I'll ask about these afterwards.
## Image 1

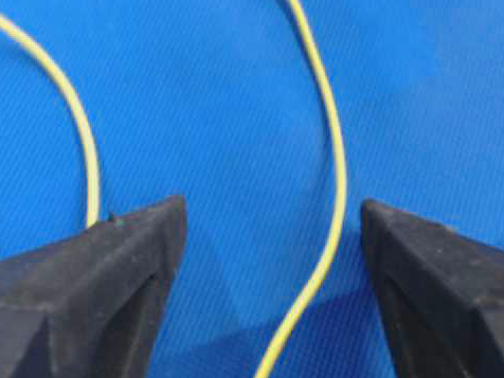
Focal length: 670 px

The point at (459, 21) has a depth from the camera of 181 millimeters.
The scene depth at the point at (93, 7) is 184 millimeters.
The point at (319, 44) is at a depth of 182 millimeters.
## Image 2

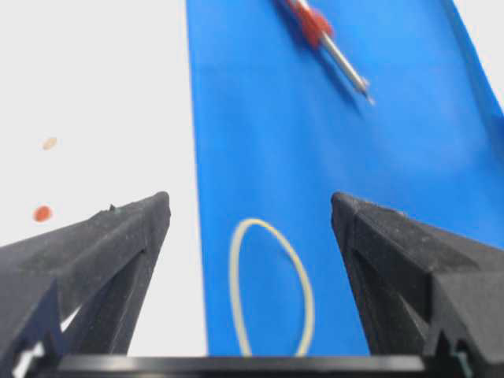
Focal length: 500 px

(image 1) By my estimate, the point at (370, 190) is 172 millimeters from the camera.
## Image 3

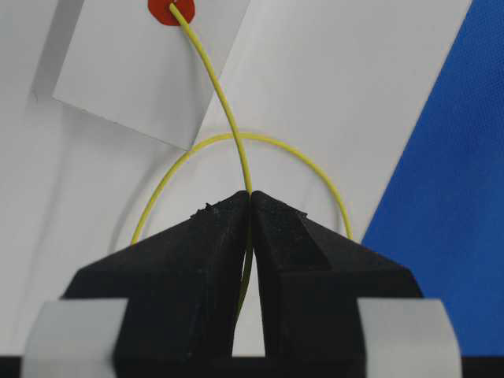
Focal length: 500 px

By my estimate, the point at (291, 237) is 104 millimeters from the camera.
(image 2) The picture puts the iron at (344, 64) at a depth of 468 millimeters.
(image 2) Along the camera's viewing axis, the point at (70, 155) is 399 millimeters out.
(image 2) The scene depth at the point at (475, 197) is 431 millimeters.
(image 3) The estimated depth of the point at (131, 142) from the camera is 204 millimeters.
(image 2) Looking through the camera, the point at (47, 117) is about 411 millimeters away.
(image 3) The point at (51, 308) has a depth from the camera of 70 millimeters.
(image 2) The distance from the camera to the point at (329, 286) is 383 millimeters.
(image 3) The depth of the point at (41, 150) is 201 millimeters.
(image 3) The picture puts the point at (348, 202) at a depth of 224 millimeters.
